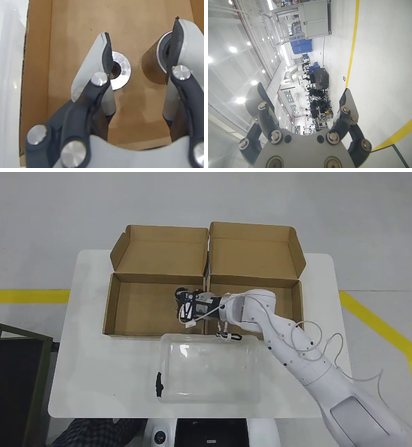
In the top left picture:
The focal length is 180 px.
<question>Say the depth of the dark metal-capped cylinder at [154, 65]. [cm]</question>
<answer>approximately 17.6 cm</answer>
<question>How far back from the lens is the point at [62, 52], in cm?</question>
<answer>approximately 23.4 cm</answer>
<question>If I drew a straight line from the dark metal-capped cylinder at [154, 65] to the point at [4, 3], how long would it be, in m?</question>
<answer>approximately 0.137 m</answer>
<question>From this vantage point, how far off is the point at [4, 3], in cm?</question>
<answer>approximately 14.2 cm</answer>
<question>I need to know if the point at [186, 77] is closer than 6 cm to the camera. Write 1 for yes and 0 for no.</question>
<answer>0</answer>
